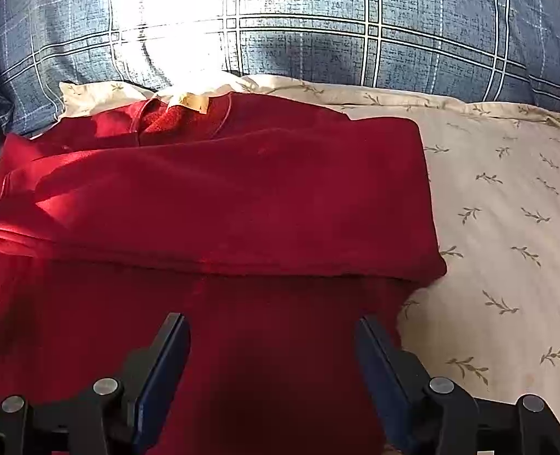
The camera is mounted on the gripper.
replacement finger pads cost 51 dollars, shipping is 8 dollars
**How far does the cream label at (189, 100) lie from the point of view of this shot (centimeters)? A rough figure will do.**
31cm

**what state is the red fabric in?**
partly folded

**Is the spot at pixel (49, 311) more than 30cm from where the picture was taken?**
no

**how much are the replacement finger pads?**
The replacement finger pads cost 51 dollars.

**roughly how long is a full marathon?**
A full marathon is about 42.2 km long.

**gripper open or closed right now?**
open

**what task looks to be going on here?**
A red garment is being folded on a patterned cream sheet.

